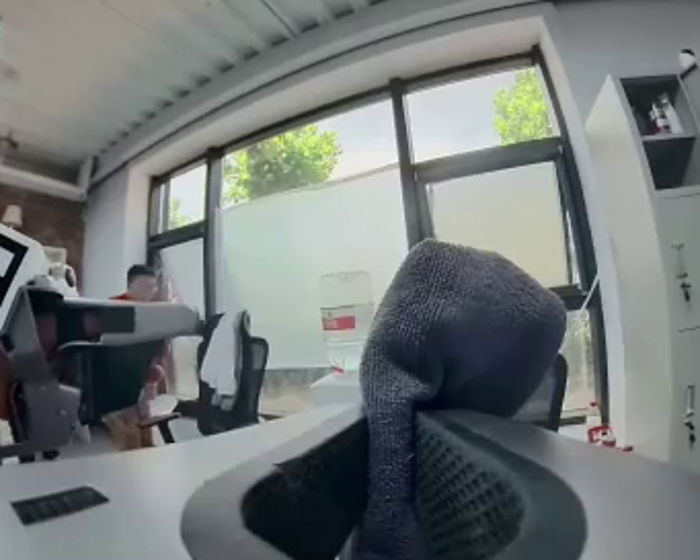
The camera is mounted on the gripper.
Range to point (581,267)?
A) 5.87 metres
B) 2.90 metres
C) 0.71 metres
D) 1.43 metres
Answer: D
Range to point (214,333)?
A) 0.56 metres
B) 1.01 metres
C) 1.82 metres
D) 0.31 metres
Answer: C
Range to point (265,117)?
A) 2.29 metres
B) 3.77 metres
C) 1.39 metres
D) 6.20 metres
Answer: A
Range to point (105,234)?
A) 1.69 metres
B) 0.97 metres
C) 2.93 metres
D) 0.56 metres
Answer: C
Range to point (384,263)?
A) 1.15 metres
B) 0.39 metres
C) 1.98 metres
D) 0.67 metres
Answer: C
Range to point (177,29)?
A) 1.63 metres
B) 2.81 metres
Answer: A
